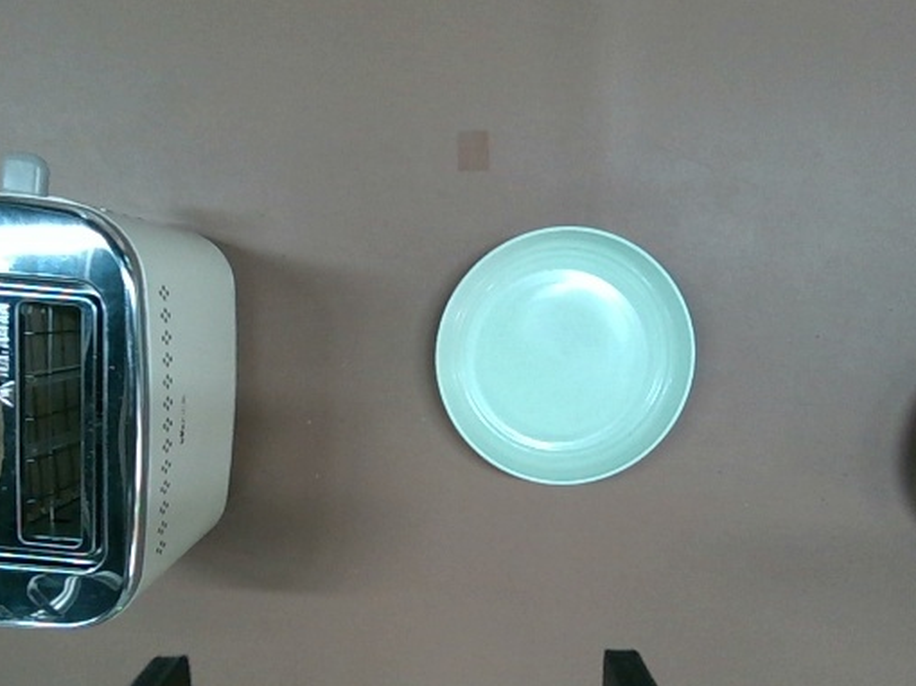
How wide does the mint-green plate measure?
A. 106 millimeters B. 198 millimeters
B.

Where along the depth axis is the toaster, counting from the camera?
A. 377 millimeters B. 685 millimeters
A.

